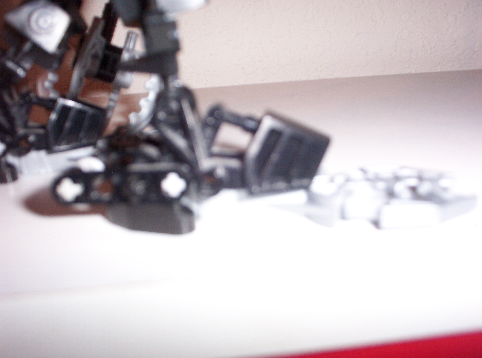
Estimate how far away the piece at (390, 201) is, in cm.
12.5
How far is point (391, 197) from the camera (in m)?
0.12
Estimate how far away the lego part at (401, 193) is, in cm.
12.5
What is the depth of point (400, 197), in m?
0.12
